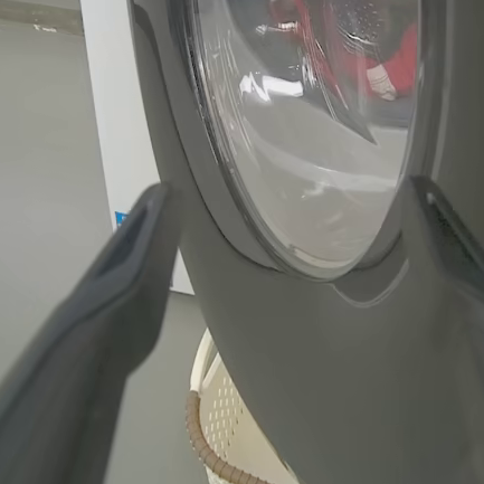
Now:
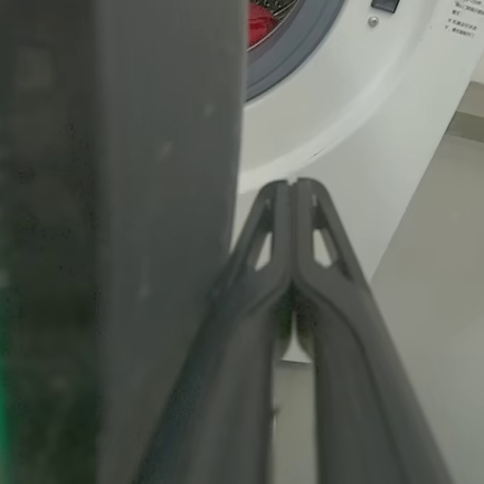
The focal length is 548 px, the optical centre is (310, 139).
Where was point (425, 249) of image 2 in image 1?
out of view
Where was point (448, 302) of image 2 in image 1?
out of view
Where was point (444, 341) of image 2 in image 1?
out of view
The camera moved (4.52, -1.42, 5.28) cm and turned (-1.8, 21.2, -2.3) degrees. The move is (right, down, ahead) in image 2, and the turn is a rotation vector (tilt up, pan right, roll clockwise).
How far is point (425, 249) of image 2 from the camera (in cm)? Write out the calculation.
Match in image 1: out of view, so can't triangulate
Estimated depth ~ 96.0 cm
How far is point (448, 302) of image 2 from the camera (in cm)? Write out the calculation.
Match in image 1: out of view, so can't triangulate
Estimated depth ~ 86.8 cm
